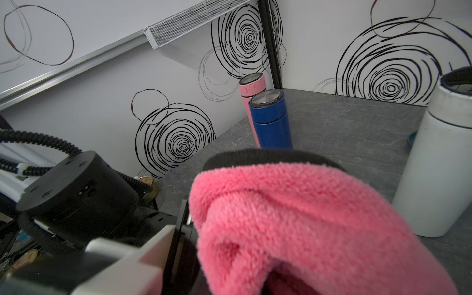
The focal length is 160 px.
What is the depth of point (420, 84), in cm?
44.5
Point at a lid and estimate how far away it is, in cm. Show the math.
Position in the image: (268, 97)
Edges: (249, 103), (283, 92)
Span in the image = √((283 − 249)² + (103 − 92)²) = 36 px
True span ≈ 5.9 cm
Distance = focal length × true span ÷ span in the image = 160 × 5.9 ÷ 36 = 26.2 cm
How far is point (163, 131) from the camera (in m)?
0.631
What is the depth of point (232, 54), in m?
0.679
